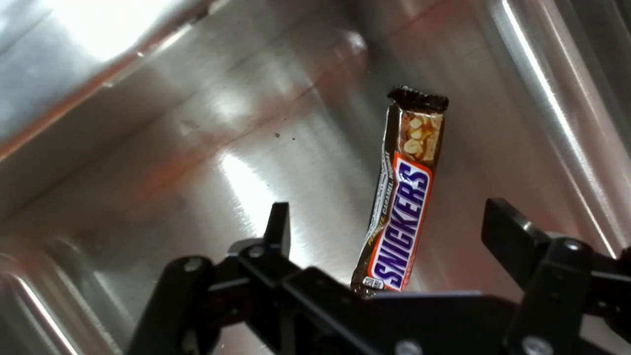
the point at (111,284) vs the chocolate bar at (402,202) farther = The point at (111,284)
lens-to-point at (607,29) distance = 156 millimetres
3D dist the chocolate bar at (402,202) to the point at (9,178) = 187 millimetres
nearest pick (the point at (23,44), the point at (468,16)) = The point at (23,44)
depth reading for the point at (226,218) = 244 millimetres
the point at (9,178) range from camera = 156 millimetres
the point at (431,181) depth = 198 millimetres
